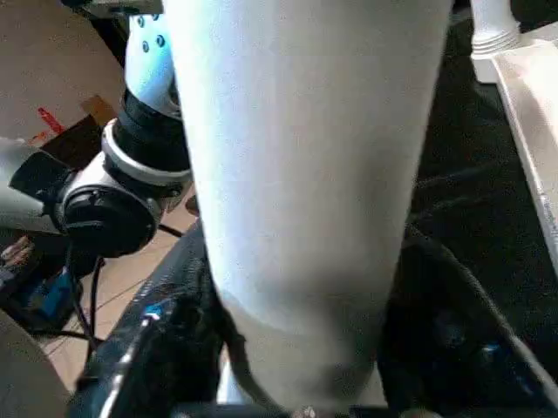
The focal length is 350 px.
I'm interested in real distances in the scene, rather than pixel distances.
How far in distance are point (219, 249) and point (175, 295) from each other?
1.3 centimetres

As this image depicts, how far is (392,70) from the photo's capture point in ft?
0.147

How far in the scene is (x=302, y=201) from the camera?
0.174 ft

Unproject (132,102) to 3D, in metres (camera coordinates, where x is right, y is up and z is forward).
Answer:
(-0.098, 0.074, 0.229)

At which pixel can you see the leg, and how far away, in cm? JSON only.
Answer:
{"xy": [306, 174], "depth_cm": 5.1}

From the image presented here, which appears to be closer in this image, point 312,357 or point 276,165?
point 276,165

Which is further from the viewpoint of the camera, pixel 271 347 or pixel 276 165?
pixel 271 347

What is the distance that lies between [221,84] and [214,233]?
28 millimetres

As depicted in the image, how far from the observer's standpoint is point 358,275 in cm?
6.3

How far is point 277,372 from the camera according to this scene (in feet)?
0.247

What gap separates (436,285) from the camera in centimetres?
7.1

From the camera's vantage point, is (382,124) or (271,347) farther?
(271,347)

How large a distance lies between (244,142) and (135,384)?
0.042 meters

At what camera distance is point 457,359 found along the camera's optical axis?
6.4cm

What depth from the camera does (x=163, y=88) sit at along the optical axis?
0.711 ft

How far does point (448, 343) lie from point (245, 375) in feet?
0.149

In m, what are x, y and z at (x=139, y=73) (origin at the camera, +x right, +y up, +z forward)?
(-0.088, 0.088, 0.217)

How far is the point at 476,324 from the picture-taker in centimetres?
6.3
